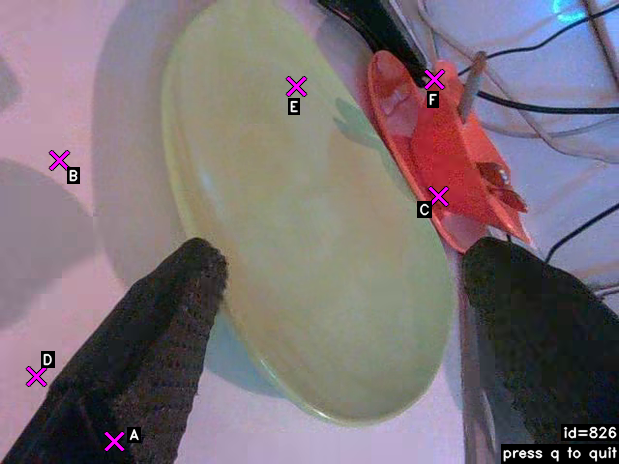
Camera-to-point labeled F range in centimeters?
33.7
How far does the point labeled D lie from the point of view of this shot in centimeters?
9.8
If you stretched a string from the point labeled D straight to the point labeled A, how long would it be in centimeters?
5.8
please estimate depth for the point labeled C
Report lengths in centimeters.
36.7
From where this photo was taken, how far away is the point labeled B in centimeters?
12.0
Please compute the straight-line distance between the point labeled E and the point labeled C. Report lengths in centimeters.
19.1
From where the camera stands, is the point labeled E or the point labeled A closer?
point labeled A
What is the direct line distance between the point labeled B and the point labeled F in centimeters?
30.6
